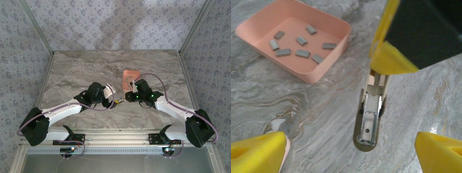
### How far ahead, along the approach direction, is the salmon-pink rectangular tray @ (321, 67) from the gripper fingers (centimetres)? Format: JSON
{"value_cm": 14.4}

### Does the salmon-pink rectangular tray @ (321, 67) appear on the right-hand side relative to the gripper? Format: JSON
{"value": false}

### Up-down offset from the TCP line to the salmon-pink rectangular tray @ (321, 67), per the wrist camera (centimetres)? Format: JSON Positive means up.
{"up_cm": 0.4}

